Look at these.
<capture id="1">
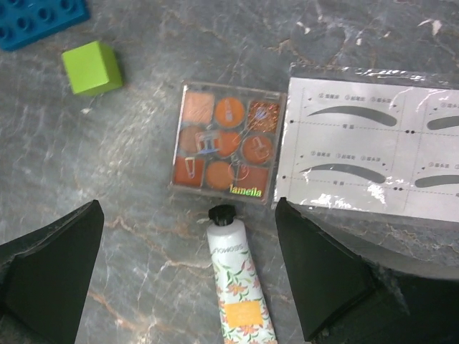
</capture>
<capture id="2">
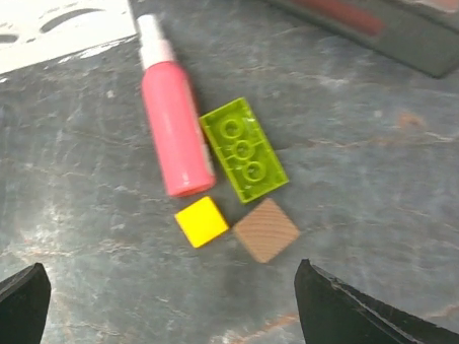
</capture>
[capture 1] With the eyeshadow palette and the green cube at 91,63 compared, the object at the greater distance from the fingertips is the green cube.
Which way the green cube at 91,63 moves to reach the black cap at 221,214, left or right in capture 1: right.
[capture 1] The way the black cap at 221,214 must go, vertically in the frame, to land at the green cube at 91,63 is up.
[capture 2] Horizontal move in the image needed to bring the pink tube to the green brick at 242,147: right.
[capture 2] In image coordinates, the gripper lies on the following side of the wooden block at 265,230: left.
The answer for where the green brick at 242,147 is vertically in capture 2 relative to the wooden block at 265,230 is up.
